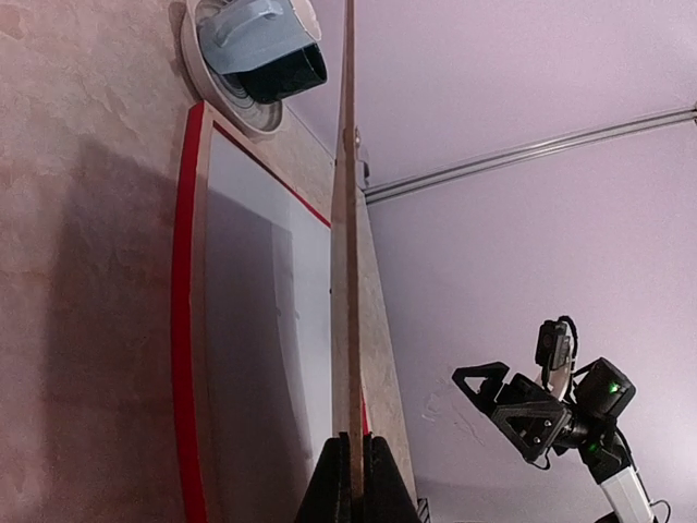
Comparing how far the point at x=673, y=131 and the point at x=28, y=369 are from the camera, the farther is the point at x=673, y=131.
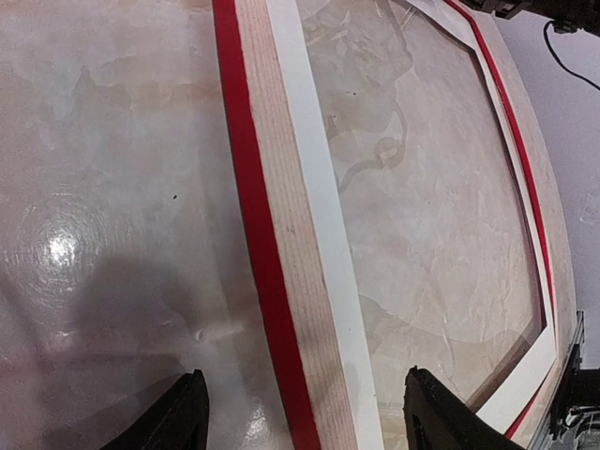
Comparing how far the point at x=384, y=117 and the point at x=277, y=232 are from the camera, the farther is the point at x=384, y=117.
